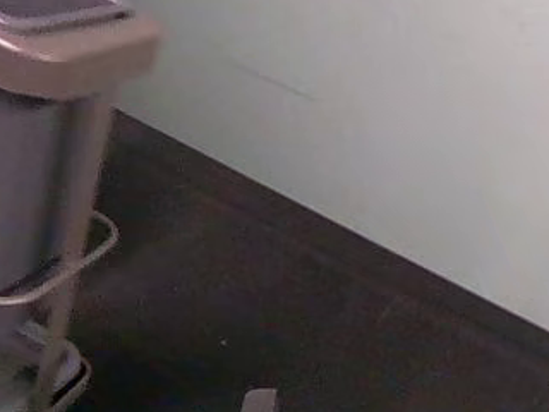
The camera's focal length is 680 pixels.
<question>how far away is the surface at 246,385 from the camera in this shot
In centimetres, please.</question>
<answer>32.7 cm, roughly.</answer>
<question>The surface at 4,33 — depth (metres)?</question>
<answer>About 0.171 m from the camera.</answer>
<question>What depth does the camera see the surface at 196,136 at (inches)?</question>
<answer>Estimated at 32.9 in.</answer>
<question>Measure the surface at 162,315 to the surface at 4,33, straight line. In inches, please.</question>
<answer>Straight line: 7.9 in.</answer>
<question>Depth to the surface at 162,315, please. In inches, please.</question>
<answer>That's 13.7 in.</answer>
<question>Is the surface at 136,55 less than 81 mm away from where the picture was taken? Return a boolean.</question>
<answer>False</answer>
